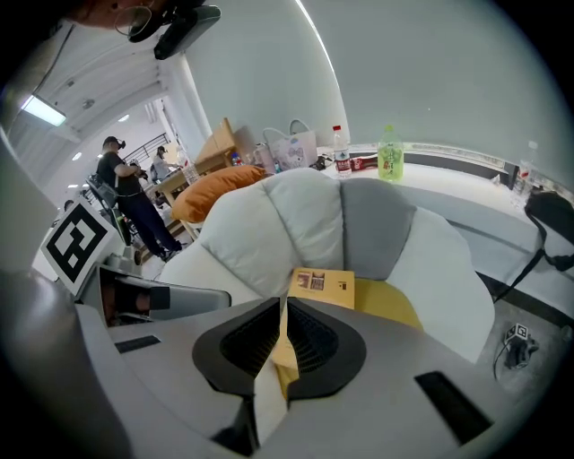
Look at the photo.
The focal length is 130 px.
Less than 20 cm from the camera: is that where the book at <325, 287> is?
No
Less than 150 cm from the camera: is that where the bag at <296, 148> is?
Yes
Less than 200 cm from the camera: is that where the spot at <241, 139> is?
Yes
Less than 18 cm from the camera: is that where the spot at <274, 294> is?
No
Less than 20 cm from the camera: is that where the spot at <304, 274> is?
No
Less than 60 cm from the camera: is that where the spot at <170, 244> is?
No
